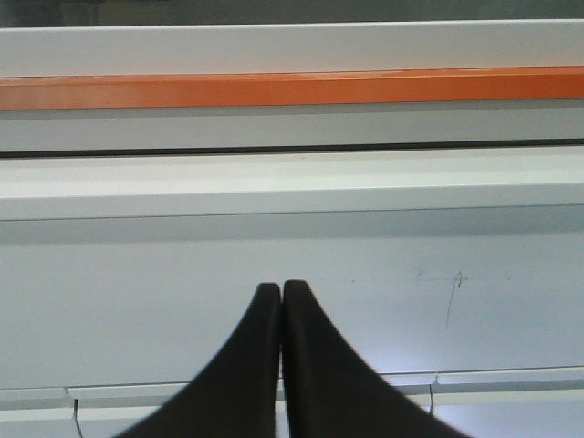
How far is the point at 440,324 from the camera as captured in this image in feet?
1.371

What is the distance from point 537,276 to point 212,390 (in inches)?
16.15

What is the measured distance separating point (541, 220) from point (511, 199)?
0.044 metres

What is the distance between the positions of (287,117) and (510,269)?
236mm

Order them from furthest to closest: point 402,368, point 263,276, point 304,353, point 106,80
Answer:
point 402,368
point 263,276
point 106,80
point 304,353

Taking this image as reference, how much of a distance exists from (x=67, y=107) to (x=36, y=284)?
155 mm

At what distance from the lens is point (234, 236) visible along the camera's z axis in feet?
1.217

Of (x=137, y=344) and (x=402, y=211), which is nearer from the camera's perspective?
(x=402, y=211)

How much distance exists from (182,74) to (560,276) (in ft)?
1.220

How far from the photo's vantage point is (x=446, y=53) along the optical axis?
36.1 cm

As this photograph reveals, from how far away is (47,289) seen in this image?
39.1 cm

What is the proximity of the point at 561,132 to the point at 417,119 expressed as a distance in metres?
0.132

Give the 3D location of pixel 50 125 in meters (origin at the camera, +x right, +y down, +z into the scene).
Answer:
(-0.189, -0.061, 0.374)

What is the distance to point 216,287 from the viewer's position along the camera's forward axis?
391mm

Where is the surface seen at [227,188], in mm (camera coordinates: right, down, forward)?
(-40, -9, 348)

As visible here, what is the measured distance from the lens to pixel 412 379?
443 mm

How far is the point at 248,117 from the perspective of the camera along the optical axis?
371mm

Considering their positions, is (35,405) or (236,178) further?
(35,405)

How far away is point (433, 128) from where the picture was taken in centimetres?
38.6

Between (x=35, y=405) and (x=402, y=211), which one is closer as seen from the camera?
(x=402, y=211)

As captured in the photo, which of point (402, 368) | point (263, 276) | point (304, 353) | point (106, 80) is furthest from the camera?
point (402, 368)

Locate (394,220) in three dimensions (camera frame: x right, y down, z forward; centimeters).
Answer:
(9.5, 1.7, 37.1)

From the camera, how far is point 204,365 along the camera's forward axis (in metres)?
0.425
